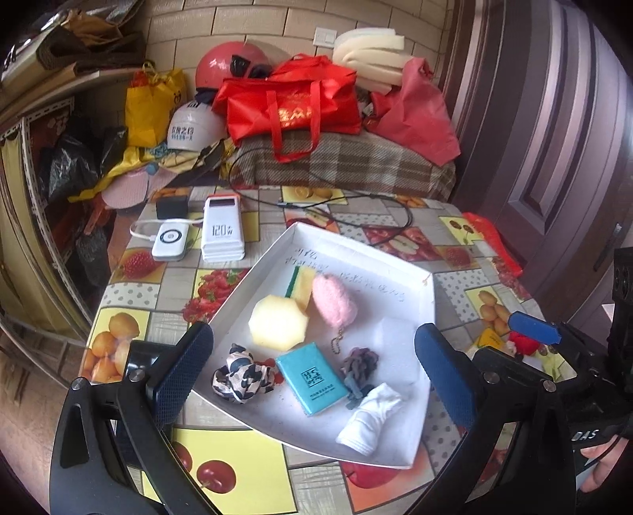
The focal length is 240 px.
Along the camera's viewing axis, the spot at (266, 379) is 218 mm out.
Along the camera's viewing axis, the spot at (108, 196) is 572 mm out.
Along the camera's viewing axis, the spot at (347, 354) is 280 mm out.
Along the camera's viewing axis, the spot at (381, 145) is 652 mm out.
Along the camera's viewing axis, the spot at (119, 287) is 284 mm out.
